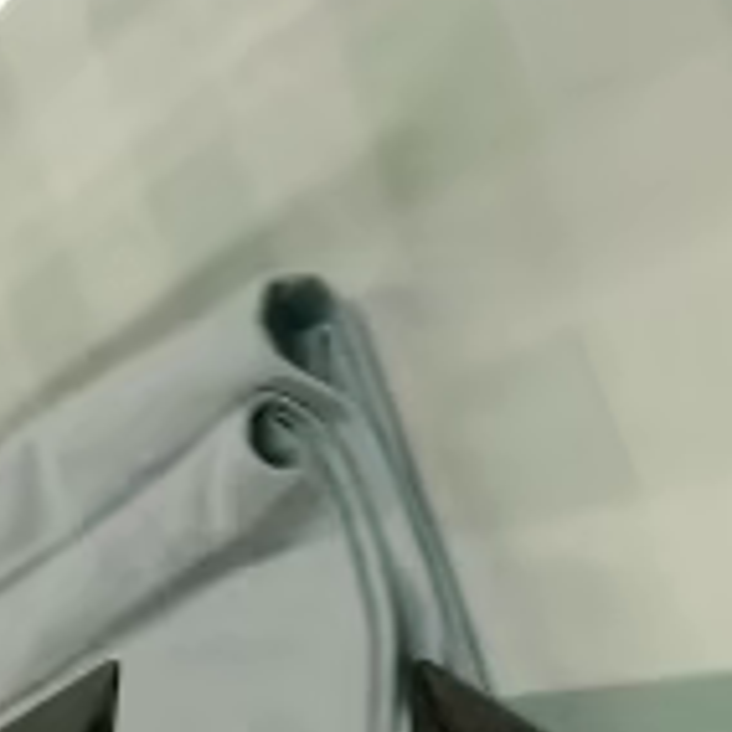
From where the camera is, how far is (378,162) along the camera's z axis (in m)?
0.272

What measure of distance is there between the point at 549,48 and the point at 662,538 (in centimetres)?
10.0

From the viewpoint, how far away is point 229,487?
1.046 feet

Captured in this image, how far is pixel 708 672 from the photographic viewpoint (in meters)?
0.244

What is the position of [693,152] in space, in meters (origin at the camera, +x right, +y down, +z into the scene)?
(0.059, -0.039, 0.226)

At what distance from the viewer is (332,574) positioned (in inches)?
12.24

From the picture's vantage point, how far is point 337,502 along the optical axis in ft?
0.989

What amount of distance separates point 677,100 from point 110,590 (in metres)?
0.233

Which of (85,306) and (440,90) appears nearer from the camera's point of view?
(440,90)

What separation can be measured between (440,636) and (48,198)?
174mm

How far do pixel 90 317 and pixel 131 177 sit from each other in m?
0.049

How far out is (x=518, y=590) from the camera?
0.889 feet

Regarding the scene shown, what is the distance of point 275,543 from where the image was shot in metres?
0.321

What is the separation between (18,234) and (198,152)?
88mm

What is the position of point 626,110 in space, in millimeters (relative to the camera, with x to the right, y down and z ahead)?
(48, -48, 233)

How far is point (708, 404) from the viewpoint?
232mm

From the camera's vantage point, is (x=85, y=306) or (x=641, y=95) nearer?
(x=641, y=95)

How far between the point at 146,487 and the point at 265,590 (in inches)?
1.94

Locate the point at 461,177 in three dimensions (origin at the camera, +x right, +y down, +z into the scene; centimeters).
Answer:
(2.0, -4.0, 25.9)

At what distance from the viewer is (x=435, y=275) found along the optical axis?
26.7 centimetres
